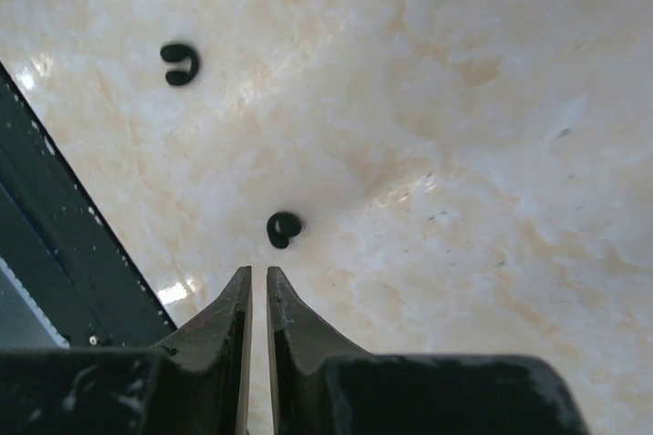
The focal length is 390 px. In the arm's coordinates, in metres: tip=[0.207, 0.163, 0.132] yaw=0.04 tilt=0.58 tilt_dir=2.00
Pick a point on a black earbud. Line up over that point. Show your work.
Black earbud: pixel (178, 52)
Spot straight below the gripper: (307, 190)
Gap right in the picture: about -0.086 m
Gap up in the picture: about 0.086 m
Picture right, in the arm's axes = (cos(yaw), sin(yaw)) = (cos(0.04), sin(0.04)) = (0.999, 0.040)
Picture up, in the arm's axes = (-sin(yaw), cos(yaw)) = (-0.040, 0.999)
Move = gap right * picture right + gap up * picture up = -0.086 * (0.999, 0.040) + 0.086 * (-0.040, 0.999) = (-0.089, 0.082) m
Goal = tip + move = (0.207, 0.163) + (-0.089, 0.082) = (0.118, 0.245) m
Length of the move = sqrt((-0.089)^2 + 0.082^2) = 0.121 m
Lined up before moving (within 0.02 m)? 0.121 >= 0.02, so no
